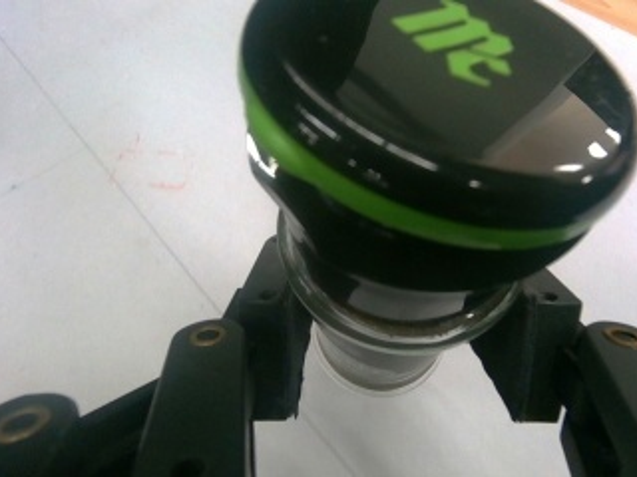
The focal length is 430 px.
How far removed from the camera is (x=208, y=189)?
0.741ft

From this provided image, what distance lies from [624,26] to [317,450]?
1.040ft

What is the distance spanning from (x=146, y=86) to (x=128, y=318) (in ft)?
0.496

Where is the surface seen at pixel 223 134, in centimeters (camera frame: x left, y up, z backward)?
(5.2, 5.8, -24.5)

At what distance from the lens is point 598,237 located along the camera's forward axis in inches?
7.50

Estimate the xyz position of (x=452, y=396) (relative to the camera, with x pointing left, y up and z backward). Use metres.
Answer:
(-0.052, -0.061, -0.163)

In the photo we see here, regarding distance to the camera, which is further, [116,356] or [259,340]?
[116,356]

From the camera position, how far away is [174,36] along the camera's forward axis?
29.4 centimetres

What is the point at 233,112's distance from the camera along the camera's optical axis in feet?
0.832

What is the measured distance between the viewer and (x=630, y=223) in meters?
0.192

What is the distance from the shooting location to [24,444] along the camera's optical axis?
54 millimetres

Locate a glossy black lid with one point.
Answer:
(436, 128)

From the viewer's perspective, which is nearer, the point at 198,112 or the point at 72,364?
the point at 72,364

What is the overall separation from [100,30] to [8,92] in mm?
71

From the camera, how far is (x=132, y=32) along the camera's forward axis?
0.300m

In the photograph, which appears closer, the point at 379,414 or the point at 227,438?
the point at 227,438

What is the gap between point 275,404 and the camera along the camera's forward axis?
77 mm

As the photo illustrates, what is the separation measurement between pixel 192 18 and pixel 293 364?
0.296 metres
